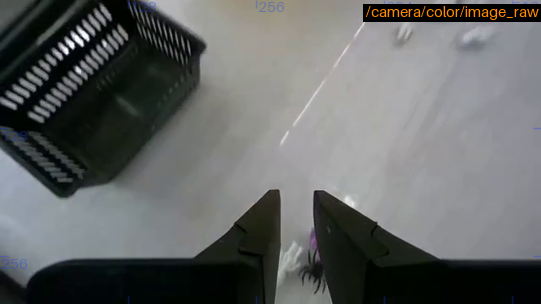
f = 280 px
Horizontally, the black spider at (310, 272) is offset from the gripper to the right.
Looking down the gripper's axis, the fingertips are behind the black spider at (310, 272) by 84 millimetres.
